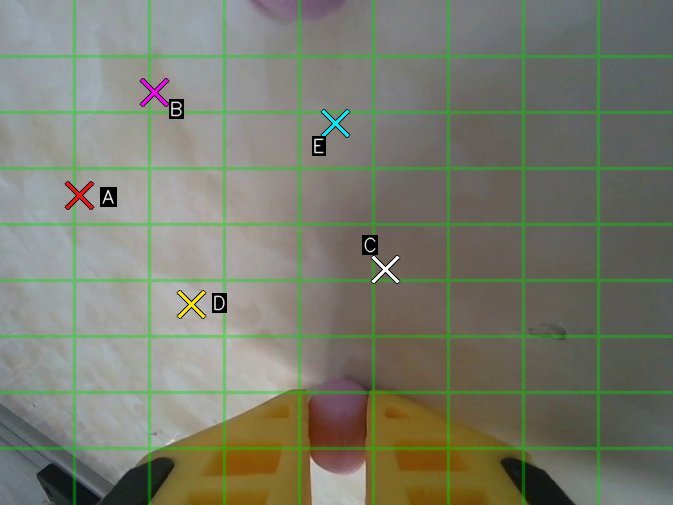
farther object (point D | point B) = point D
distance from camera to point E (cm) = 7.0
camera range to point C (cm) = 7.7
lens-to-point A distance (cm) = 12.0
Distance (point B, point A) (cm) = 5.2
